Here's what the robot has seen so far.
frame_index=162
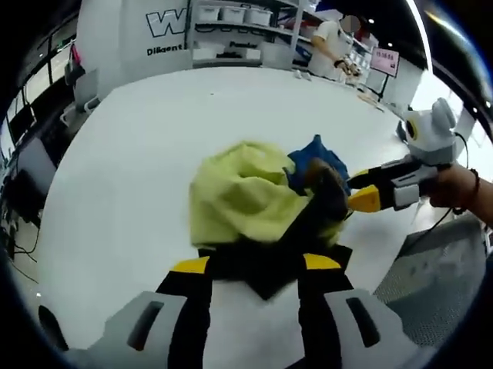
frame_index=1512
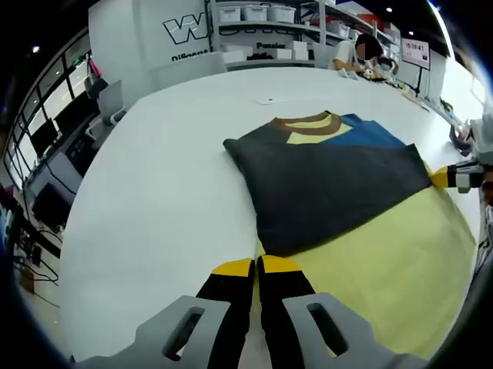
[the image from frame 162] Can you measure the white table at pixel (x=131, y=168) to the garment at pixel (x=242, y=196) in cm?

20.2

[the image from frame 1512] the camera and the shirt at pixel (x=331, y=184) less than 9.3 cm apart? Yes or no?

no

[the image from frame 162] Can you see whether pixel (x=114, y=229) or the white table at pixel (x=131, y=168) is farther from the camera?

white table at pixel (x=131, y=168)

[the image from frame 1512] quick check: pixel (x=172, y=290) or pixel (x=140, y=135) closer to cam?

pixel (x=172, y=290)

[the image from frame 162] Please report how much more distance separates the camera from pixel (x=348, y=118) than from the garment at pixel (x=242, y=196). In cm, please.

34.7

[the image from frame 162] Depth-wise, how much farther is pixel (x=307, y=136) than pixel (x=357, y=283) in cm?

19.0

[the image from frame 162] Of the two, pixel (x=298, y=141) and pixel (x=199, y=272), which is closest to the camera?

pixel (x=199, y=272)

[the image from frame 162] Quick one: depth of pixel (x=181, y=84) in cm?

52.3

